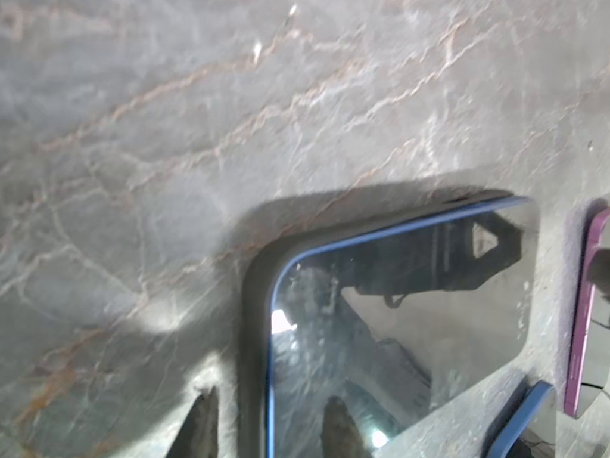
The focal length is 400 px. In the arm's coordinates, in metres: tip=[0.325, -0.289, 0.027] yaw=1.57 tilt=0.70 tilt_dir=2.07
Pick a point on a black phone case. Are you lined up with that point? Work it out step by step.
Black phone case: pixel (252, 328)
Where the gripper would land if lowered straight down: (223, 373)
Offset right in the image ≈ 0.005 m
Offset up in the image ≈ 0.013 m
Image right, in the arm's axes = (cos(yaw), sin(yaw)) = (cos(1.57), sin(1.57)) = (0.001, 1.000)
Image up, in the arm's axes = (-sin(yaw), cos(yaw)) = (-1.000, 0.001)
Move = offset right · image right + offset up · image up = 0.005 · (0.001, 1.000) + 0.013 · (-1.000, 0.001) = (-0.013, 0.005) m
Goal = tip + move = (0.325, -0.289) + (-0.013, 0.005) = (0.312, -0.284) m
Length of the move = √((-0.013)² + 0.005²) = 0.014 m
Lined up (within 0.02 m)? 0.014 < 0.02, so yes
